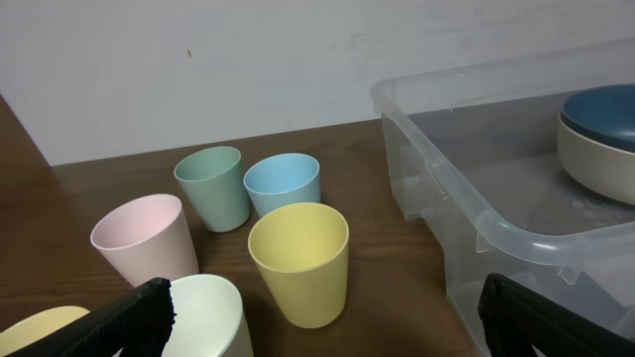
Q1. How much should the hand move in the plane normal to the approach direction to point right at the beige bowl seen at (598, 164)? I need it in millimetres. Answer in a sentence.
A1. The sideways and vertical offset from the gripper's axis to the beige bowl seen at (598, 164) is 271 mm to the right and 51 mm down.

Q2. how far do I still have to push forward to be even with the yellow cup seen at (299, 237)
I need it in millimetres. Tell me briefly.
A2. Around 162 mm to go.

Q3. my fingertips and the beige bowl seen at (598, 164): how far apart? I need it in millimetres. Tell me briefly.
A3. My estimate: 349 mm.

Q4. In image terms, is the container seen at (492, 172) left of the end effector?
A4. No.

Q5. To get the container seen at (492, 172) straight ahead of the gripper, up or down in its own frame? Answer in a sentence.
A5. In the gripper's own frame, pointing straight at the container seen at (492, 172) requires the gripper to move down.

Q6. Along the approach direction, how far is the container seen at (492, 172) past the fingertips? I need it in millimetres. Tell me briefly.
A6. Around 300 mm to go.

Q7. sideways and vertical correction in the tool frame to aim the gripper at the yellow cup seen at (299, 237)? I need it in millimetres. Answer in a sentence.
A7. Go 18 mm to the left and 99 mm down.

